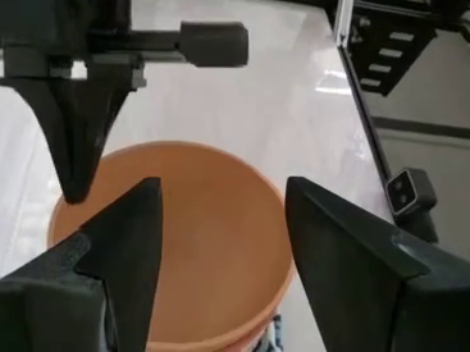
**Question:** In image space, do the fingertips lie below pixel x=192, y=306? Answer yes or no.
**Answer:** no

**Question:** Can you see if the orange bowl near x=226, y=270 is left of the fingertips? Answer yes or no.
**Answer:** no

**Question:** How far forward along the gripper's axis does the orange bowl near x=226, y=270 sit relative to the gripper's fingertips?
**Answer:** 158 millimeters

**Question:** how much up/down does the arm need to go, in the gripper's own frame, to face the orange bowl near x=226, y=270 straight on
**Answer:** down: 152 millimeters

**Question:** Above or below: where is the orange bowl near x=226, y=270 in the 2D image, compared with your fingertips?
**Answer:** below

